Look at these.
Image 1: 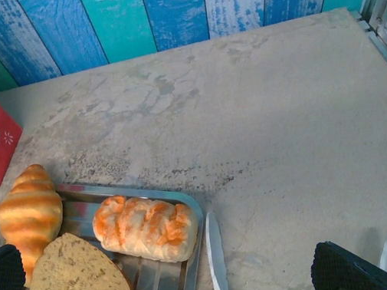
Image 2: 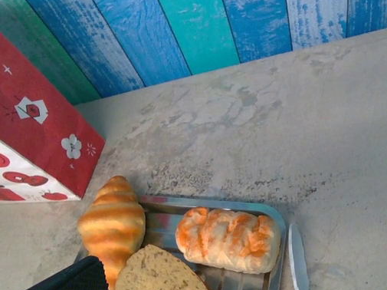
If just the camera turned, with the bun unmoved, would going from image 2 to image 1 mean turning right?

yes

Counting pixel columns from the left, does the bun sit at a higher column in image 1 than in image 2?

no

